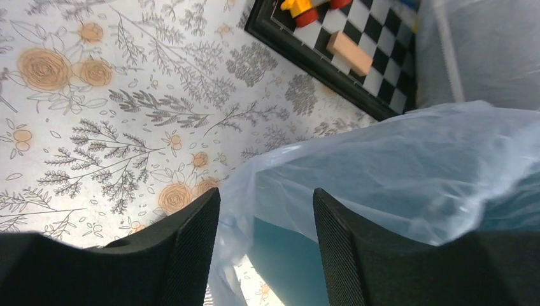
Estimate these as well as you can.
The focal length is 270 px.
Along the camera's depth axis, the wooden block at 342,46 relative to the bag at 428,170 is farther.
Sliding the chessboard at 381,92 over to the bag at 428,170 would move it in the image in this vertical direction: down.
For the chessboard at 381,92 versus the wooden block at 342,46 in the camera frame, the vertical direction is down.
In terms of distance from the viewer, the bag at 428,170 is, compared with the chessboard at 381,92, closer.
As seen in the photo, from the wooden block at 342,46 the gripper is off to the left.
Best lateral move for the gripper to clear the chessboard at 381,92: left.
